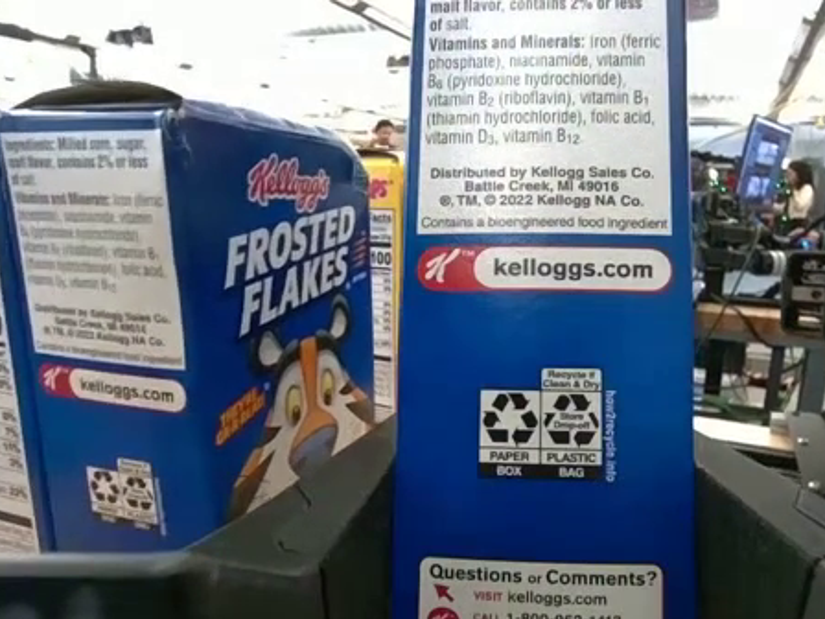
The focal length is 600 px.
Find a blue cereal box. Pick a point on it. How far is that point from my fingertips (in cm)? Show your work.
Where the fingertips would meet: pixel (536, 440), depth ≈ 11.0 cm
Blue cereal box: pixel (188, 201), depth ≈ 10.2 cm
Ahead = object depth - fingertip depth = 10.2 - 11.0 = -0.8 cm
Right of the fingertips ≈ -6.0 cm
Down from the fingertips ≈ -4.2 cm
Straight-line distance = √(ahead² + right² + down²) = √((-0.8)² + (-6.0)² + (-4.2)²) = 7.4 cm
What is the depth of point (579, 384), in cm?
8.2
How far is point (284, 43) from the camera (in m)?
4.31
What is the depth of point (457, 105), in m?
0.09
